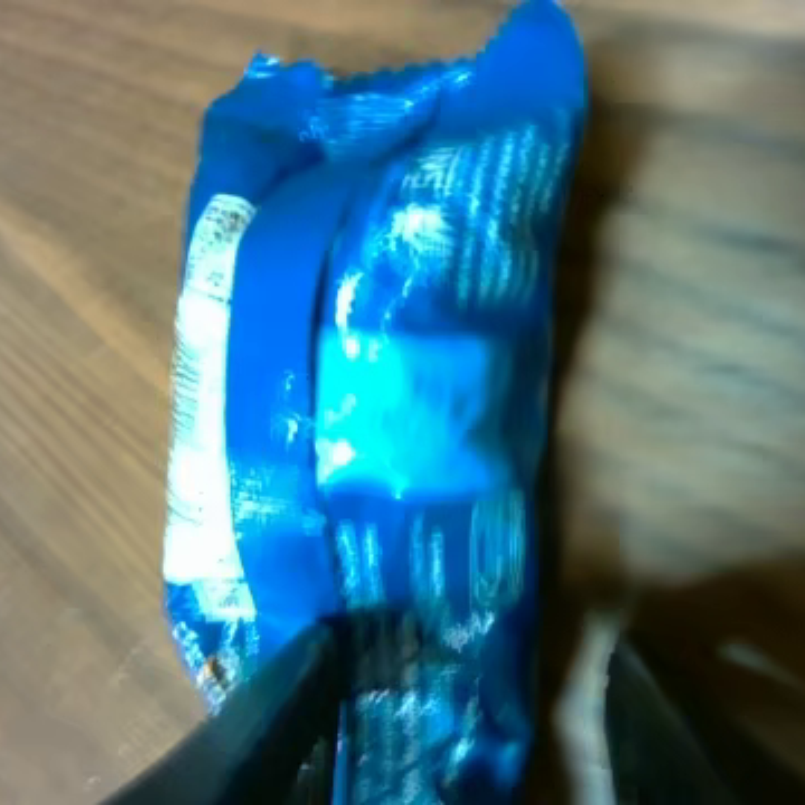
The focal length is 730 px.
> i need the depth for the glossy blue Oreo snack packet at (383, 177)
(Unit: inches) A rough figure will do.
3 inches
